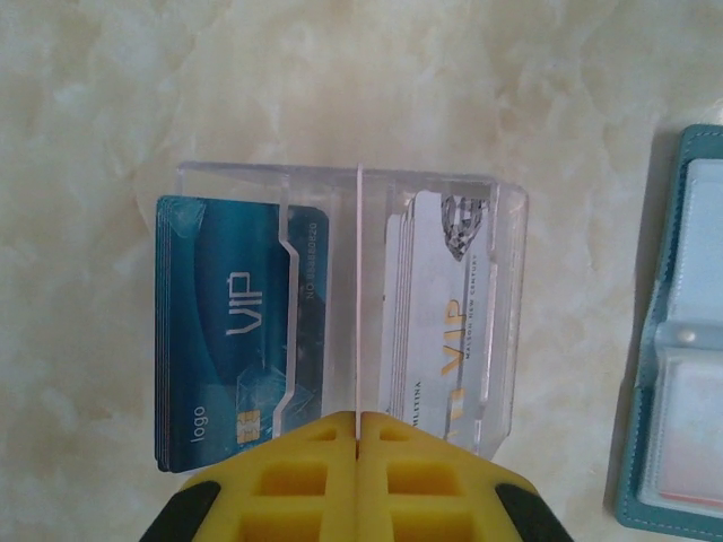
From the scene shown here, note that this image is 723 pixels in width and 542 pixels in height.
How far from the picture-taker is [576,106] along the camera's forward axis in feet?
0.57

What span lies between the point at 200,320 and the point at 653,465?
179 millimetres

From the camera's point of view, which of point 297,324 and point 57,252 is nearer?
point 297,324

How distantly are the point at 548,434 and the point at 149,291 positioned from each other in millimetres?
192

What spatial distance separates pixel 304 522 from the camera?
0.06 meters

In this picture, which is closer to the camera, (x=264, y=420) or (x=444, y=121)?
(x=264, y=420)

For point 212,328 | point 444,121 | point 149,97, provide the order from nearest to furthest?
point 212,328 < point 444,121 < point 149,97

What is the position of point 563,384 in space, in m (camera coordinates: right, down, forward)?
(0.087, 0.046, 0.183)

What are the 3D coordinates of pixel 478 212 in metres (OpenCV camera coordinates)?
(0.045, -0.022, 0.160)

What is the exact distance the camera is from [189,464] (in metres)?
0.14

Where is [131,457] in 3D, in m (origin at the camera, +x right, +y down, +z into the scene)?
(-0.112, 0.093, 0.223)

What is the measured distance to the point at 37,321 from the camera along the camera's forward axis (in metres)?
0.23

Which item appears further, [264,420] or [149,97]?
[149,97]

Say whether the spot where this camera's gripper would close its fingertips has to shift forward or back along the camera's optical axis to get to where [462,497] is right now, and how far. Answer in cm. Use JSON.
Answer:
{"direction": "back", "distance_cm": 3.3}

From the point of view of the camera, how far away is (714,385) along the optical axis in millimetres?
165

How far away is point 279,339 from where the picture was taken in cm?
15.5

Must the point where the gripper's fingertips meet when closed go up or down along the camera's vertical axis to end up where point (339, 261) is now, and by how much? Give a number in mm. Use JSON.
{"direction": "up", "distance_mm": 39}

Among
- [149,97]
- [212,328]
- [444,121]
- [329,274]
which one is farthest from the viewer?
[149,97]

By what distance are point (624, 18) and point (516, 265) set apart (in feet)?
0.34

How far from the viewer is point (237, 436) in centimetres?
15.0

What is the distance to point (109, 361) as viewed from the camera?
22.1 centimetres

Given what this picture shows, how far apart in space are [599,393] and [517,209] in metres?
0.08

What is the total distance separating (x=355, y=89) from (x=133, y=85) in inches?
4.17

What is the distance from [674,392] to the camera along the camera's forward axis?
6.59 inches

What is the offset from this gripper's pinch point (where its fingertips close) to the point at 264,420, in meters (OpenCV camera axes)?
(-0.032, 0.016, 0.061)

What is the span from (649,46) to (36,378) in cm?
31.8

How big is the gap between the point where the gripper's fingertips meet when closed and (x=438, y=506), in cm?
3.7
